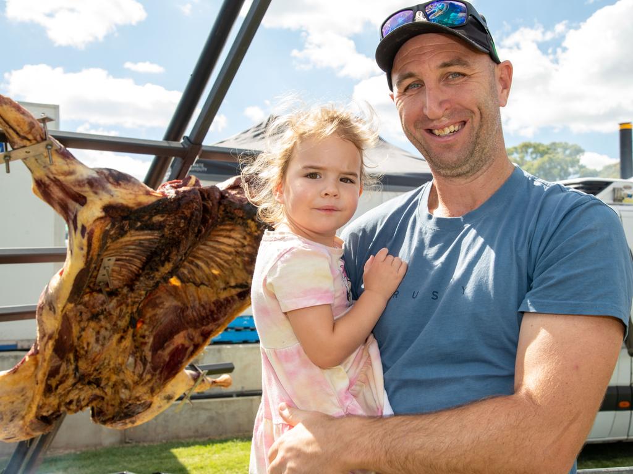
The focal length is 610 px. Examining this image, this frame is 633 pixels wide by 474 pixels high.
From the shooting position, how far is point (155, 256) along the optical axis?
2.43 m

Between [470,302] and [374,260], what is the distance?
0.37 meters

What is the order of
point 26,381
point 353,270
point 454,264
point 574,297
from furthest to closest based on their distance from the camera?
point 26,381 → point 353,270 → point 454,264 → point 574,297

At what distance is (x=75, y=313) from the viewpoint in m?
2.40

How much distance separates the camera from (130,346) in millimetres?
2701

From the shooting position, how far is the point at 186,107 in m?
2.73

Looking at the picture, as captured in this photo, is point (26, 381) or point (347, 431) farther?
point (26, 381)

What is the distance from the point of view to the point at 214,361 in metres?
7.85

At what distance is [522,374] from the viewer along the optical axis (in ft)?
4.92

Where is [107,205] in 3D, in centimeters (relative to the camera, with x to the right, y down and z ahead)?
(-75, -11, 219)

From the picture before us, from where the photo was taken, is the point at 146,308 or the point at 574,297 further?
the point at 146,308

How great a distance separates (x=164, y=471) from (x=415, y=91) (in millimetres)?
5354

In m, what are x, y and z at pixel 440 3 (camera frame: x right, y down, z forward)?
(0.39, -0.73, 1.91)

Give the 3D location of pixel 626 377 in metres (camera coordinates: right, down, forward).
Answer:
(3.17, 1.44, 6.23)

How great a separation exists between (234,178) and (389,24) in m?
0.91

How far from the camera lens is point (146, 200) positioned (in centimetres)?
228

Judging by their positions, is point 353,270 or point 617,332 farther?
point 353,270

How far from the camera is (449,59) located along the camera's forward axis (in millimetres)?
1882

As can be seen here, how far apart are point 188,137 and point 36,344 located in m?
1.10

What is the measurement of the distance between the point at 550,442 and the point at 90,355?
187cm

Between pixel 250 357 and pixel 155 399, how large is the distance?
520 centimetres

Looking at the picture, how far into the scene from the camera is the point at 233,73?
8.57 feet

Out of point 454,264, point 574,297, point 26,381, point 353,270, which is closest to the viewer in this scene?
point 574,297
